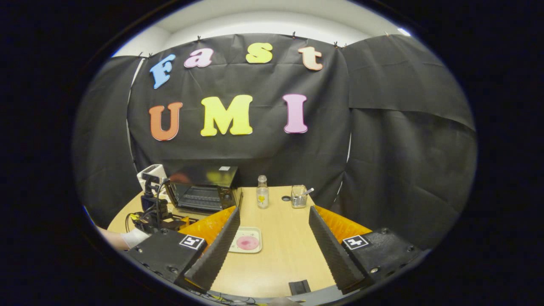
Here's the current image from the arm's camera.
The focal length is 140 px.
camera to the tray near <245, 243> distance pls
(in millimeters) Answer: 403 millimeters
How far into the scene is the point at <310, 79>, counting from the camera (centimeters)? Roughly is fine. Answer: 80 centimeters
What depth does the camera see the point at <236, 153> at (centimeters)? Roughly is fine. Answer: 88 centimeters
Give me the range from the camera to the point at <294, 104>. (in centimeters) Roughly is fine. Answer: 83 centimeters
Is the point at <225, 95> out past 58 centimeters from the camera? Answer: Yep
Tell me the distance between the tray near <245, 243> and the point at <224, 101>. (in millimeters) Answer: 896 millimeters
